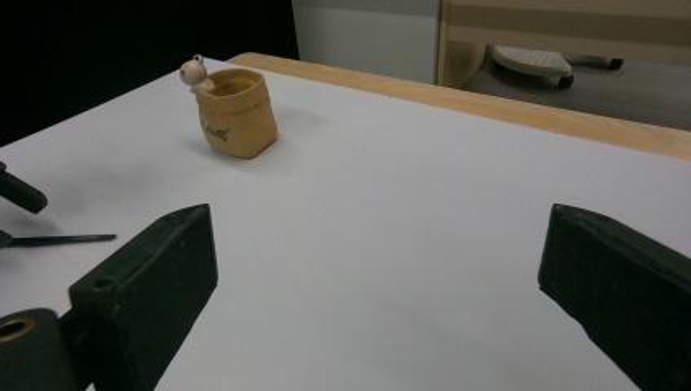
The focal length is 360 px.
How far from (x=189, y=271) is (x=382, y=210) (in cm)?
24.3

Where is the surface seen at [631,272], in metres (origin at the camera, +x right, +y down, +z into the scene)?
(0.056, 0.015, 0.068)

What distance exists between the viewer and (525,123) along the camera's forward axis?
0.428 metres

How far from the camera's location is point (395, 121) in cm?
42.3

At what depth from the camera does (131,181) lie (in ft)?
1.257

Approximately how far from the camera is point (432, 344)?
217 millimetres

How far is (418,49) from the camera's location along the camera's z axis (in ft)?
4.789

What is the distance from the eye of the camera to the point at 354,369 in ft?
0.692

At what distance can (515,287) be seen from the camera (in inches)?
9.46

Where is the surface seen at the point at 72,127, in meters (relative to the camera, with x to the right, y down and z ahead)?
(-0.388, -0.096, 0.500)

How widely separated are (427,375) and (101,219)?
0.325 meters

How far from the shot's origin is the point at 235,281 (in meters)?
0.269

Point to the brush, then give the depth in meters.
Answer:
(61,240), 0.318 meters

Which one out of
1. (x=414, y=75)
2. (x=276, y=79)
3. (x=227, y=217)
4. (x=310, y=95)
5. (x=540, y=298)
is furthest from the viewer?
(x=414, y=75)

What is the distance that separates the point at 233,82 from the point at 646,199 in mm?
411

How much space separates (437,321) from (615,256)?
0.562ft

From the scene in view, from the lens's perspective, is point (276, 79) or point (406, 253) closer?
point (406, 253)

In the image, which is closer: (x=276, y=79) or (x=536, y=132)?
(x=536, y=132)
